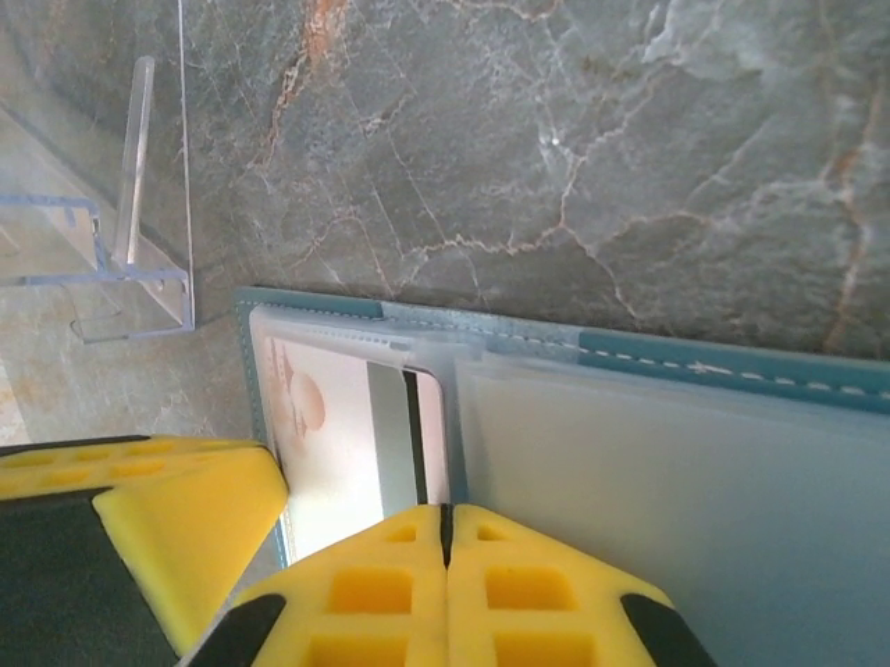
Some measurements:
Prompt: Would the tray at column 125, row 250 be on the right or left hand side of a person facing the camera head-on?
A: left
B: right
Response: B

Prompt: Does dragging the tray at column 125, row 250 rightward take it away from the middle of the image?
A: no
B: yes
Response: A

